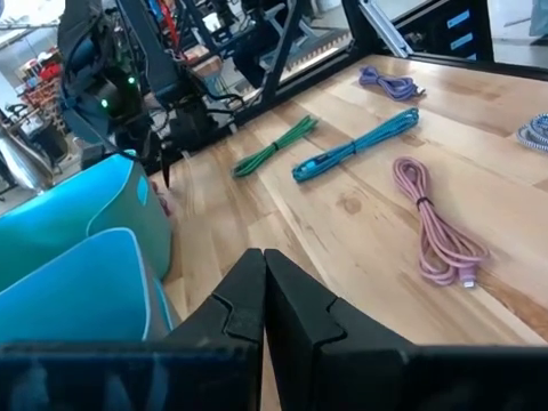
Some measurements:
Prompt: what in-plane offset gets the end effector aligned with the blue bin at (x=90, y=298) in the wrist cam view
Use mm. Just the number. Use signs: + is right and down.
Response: -135, 129

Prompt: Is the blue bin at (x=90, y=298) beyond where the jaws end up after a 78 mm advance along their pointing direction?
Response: Yes.

